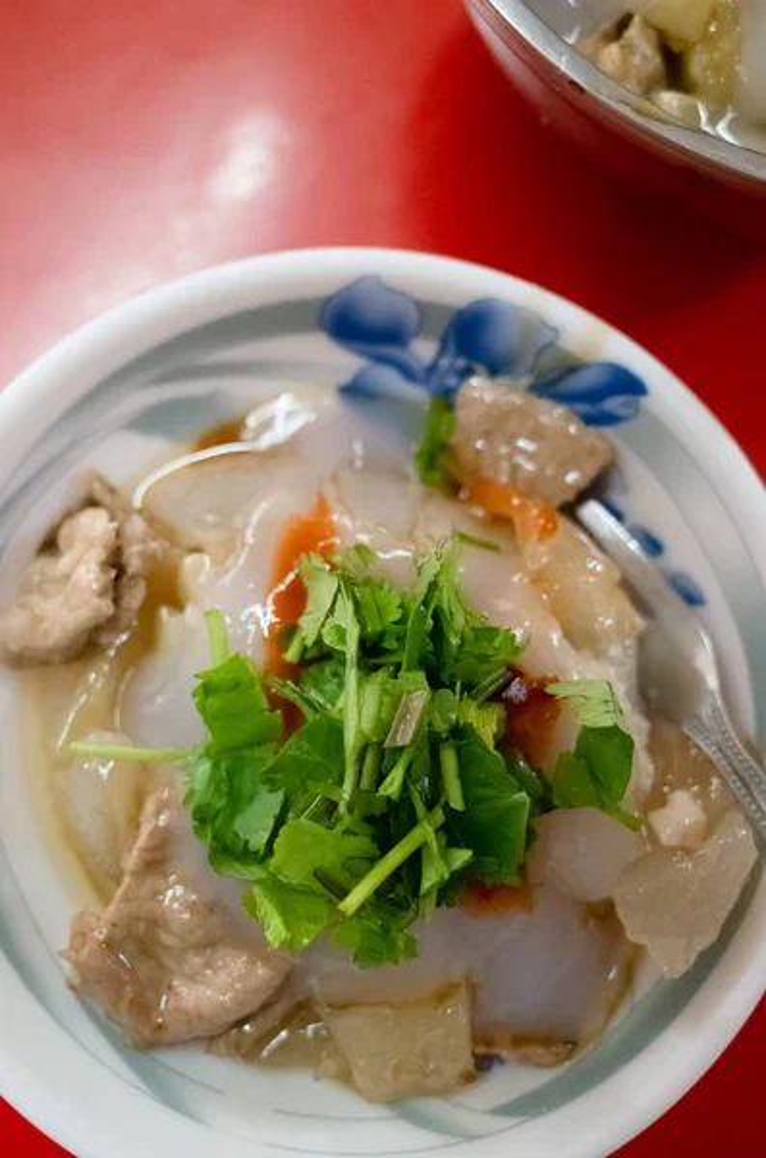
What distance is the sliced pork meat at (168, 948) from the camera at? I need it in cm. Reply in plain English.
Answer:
The range from the camera to the sliced pork meat at (168, 948) is 32.8 cm.
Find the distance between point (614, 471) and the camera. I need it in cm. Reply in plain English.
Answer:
The depth of point (614, 471) is 33.5 cm.
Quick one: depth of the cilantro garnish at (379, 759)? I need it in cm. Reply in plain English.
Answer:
The cilantro garnish at (379, 759) is at a depth of 29.5 cm.
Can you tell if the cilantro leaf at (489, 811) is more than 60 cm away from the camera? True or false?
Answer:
False.
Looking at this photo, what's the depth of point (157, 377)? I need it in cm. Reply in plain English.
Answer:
The camera sees point (157, 377) at a depth of 32.2 cm.
